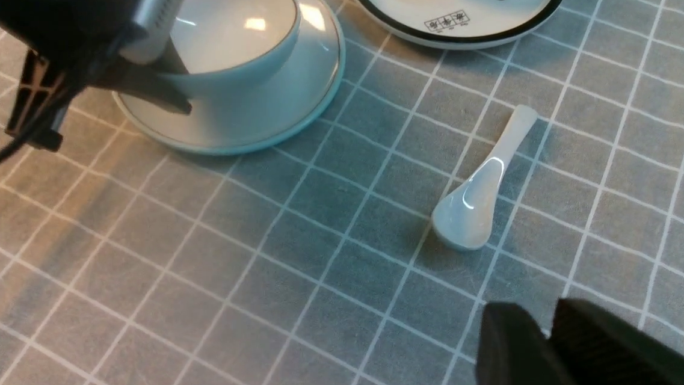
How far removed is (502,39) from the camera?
42.7cm

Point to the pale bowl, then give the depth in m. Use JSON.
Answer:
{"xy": [231, 26], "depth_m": 0.401}

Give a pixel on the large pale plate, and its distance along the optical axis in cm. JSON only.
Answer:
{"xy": [280, 118], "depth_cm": 39.5}

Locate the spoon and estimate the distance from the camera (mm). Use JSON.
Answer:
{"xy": [474, 201], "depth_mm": 372}

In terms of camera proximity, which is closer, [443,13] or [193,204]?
[193,204]

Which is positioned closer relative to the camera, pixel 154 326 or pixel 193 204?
pixel 154 326

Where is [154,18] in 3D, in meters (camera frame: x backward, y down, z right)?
(-0.270, -0.086, -0.092)

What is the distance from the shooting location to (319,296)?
14.06 inches

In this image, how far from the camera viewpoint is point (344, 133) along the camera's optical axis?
412mm

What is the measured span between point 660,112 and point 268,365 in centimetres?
34.6

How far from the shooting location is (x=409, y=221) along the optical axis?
382mm

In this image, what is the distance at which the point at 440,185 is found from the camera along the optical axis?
1.293 feet

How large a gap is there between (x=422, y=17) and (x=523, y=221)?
0.19 meters

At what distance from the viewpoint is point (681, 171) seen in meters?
0.40

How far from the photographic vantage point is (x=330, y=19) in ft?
1.43

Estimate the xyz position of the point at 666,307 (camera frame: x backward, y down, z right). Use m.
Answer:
(-0.355, 0.075, 0.210)

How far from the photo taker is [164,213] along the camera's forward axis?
0.38 m

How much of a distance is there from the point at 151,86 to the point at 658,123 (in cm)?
36.5

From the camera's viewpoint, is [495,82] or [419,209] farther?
[495,82]

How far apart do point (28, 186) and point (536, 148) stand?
1.217ft
